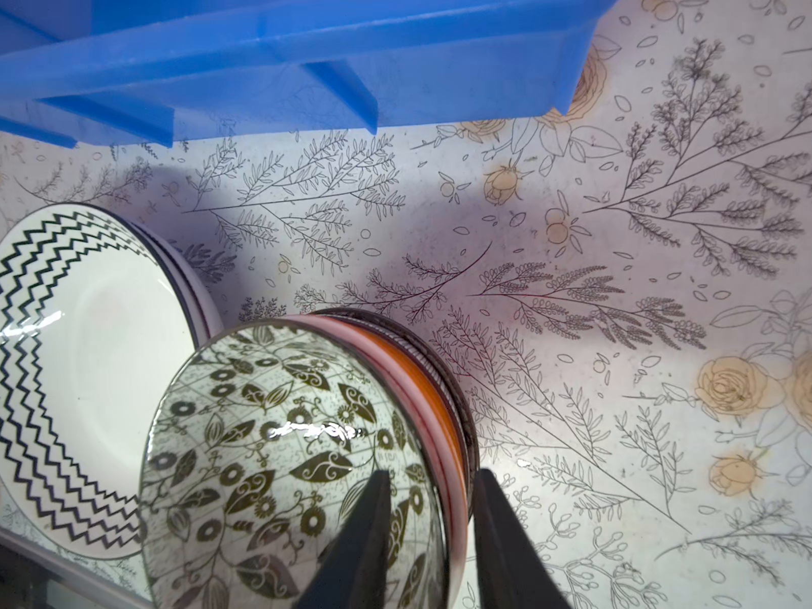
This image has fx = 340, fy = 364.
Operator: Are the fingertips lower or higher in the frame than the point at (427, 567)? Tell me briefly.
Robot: In the frame, the fingertips appear higher than the point at (427, 567).
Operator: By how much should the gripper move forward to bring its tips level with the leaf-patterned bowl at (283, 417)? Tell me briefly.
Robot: Roughly 53 millimeters ahead of the tips.
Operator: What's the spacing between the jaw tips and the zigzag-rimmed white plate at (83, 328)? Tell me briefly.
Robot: approx 302 millimeters
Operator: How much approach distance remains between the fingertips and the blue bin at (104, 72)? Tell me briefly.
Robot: Approx. 93 millimeters.
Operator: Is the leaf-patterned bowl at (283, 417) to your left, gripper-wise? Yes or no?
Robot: Yes
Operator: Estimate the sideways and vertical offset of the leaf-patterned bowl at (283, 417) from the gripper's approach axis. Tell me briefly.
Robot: The gripper should go 65 millimeters left and 27 millimeters down.
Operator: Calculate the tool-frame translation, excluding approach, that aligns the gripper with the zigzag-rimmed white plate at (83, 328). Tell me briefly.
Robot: Shift 254 millimeters left and 46 millimeters down.
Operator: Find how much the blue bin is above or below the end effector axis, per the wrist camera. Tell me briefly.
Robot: Move 100 millimeters up.
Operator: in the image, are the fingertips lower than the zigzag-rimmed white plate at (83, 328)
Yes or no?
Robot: Yes.
